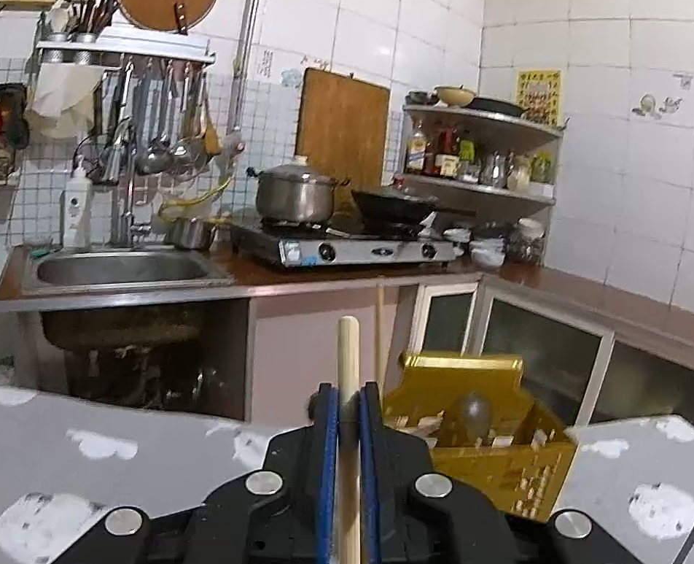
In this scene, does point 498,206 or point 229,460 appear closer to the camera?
point 229,460

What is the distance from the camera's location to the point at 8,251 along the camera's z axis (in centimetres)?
113.7

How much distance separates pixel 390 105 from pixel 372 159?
0.909 feet

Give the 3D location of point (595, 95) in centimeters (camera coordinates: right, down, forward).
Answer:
(113.6, -85.6, 170.7)

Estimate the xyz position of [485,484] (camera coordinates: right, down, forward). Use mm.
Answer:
(99, 144, 288)

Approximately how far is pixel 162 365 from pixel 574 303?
4.559 feet

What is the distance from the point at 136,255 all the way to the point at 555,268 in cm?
176.3

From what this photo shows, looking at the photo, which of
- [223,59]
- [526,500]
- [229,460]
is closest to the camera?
[526,500]

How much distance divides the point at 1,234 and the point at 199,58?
0.859m

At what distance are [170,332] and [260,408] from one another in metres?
0.346

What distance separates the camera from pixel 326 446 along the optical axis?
87 mm

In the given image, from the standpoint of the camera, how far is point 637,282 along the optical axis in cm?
164.4

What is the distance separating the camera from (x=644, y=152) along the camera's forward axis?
156.3cm

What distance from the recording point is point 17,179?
110.4 centimetres

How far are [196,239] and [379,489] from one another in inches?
55.72

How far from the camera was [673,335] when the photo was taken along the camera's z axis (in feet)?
3.525

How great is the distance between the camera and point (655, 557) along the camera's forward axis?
0.299 metres

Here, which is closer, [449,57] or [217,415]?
[217,415]

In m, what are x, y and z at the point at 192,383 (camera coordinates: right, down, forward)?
(-0.500, 0.327, 1.378)

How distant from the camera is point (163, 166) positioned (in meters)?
1.307

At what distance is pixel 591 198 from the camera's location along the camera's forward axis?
1.793 metres

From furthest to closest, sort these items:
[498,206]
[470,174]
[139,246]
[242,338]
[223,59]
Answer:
[498,206] → [470,174] → [223,59] → [139,246] → [242,338]

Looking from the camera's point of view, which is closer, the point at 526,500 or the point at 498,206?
the point at 526,500
